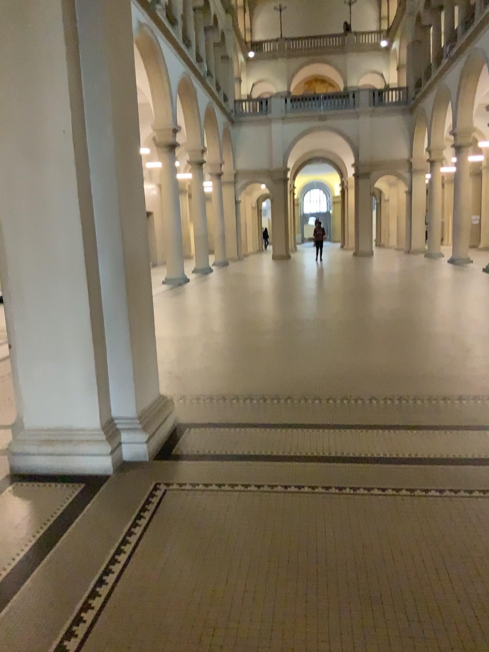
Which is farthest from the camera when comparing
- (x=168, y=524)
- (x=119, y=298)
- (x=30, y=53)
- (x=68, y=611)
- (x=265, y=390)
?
(x=265, y=390)

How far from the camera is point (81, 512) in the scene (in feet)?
9.88

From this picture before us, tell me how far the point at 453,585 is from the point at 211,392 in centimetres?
289

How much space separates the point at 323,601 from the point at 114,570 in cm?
96

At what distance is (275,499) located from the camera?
10.1 ft

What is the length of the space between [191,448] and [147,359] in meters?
0.71

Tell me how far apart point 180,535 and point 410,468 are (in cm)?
152

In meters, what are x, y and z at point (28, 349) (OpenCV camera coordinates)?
(-1.41, 0.20, 3.53)

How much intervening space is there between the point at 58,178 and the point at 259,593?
2.58m

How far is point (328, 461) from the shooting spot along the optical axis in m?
3.55

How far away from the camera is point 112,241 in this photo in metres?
3.68

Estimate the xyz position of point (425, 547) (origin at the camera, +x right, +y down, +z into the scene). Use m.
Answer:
(0.86, 1.09, 2.57)

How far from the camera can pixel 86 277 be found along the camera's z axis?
3.48 m

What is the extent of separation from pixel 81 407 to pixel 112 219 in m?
1.28

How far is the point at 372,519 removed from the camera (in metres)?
2.83

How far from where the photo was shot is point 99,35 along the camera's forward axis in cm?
347

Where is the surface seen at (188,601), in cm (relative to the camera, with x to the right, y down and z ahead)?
(-23, 116, 223)

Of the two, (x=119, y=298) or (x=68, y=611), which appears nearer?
(x=68, y=611)

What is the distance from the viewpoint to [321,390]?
4789mm

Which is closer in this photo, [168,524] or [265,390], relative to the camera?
[168,524]

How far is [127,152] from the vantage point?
373cm

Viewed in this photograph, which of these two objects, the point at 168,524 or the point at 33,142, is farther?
the point at 33,142

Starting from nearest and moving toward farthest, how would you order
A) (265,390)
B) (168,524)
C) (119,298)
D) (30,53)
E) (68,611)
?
(68,611) → (168,524) → (30,53) → (119,298) → (265,390)
